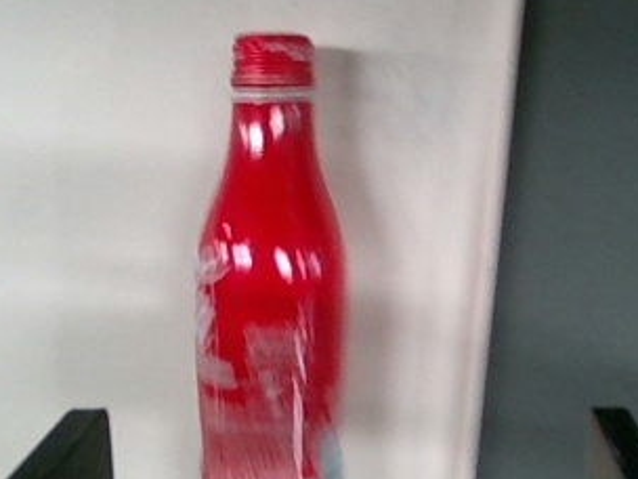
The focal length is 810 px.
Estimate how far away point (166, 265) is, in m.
0.32
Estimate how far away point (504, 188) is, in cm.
30.8
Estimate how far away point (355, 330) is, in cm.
31.2
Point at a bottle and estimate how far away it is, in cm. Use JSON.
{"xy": [271, 251], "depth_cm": 27.3}
